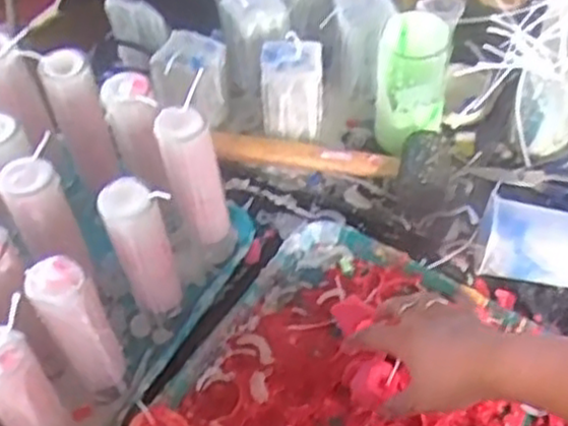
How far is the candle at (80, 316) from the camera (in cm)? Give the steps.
Edge pixels: (38, 261), (120, 388)
Physical span ~ 11.3 cm
Apparent span = sqrt((120 - 38)**2 + (388 - 261)**2) = 151 px
Focal length ~ 740 px
Distance from the camera = focal length * physical span / apparent span = 740 * 11.3 / 151 = 55.4 cm
